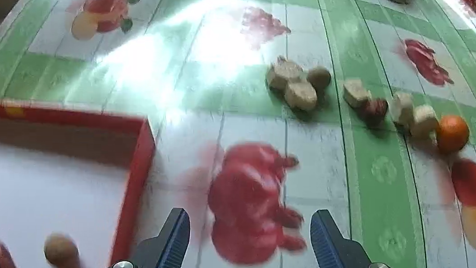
Question: Which direction, right or left as seen in the image, should the white chunk at pixel (301,96) be nudged to get it farther from the orange at pixel (454,133)?
Answer: left

Question: As the camera sees it, on which side, right or left, is the white chunk at pixel (301,96) free to be touched without a sideways swipe also catching the orange at pixel (454,133)?
Answer: left

